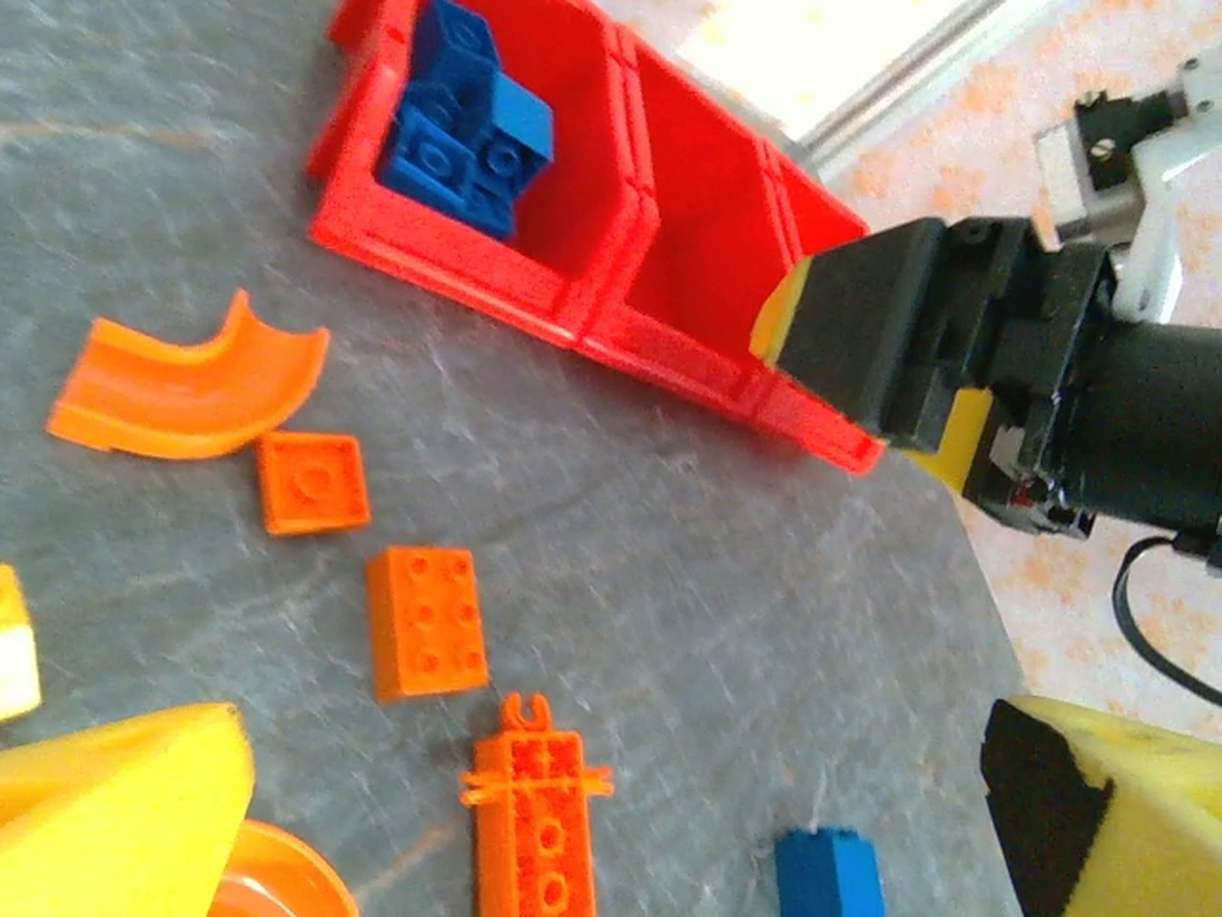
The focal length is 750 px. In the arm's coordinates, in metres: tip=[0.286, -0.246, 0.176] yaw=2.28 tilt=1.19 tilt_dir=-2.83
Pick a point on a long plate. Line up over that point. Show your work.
Long plate: pixel (535, 803)
Where the gripper would land: (194, 845)
Error right in the image ≈ 0.097 m
Error up in the image ≈ 0.017 m
Image right, in the arm's axes = (cos(yaw), sin(yaw)) = (cos(2.28), sin(2.28)) = (-0.651, 0.759)
Image up, in the arm's axes = (-sin(yaw), cos(yaw)) = (-0.759, -0.651)
Move = error right × image right + error up × image up = 0.097 × (-0.651, 0.759) + 0.017 × (-0.759, -0.651) = (-0.076, 0.063) m
Goal = tip + move = (0.286, -0.246) + (-0.076, 0.063) = (0.210, -0.183) m
Length of the move = √((-0.076)² + 0.063²) = 0.099 m
Lined up to begin with (within 0.02 m)? 0.099 ≥ 0.02, so no
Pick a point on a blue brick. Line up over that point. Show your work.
Blue brick: pixel (831, 879)
Where the gripper would land: (194, 845)
Error right in the image ≈ 0.243 m
Error up in the image ≈ -0.001 m
Image right, in the arm's axes = (cos(yaw), sin(yaw)) = (cos(2.28), sin(2.28)) = (-0.651, 0.759)
Image up, in the arm's axes = (-sin(yaw), cos(yaw)) = (-0.759, -0.651)
Move = error right × image right + error up × image up = 0.243 × (-0.651, 0.759) + (-0.001) × (-0.759, -0.651) = (-0.157, 0.185) m
Goal = tip + move = (0.286, -0.246) + (-0.157, 0.185) = (0.129, -0.061) m
Length of the move = √((-0.157)² + 0.185²) = 0.243 m
Lined up to begin with (within 0.02 m)? 0.243 ≥ 0.02, so no
